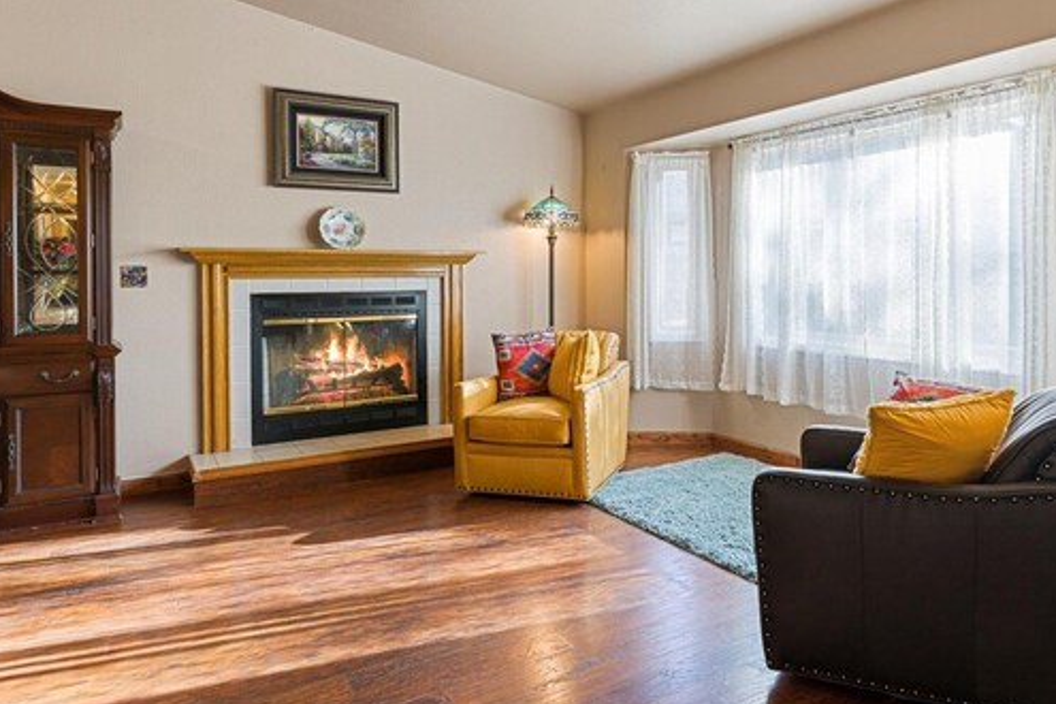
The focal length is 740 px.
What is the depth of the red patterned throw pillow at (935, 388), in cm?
284.6
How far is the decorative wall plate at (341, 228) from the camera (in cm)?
482.4
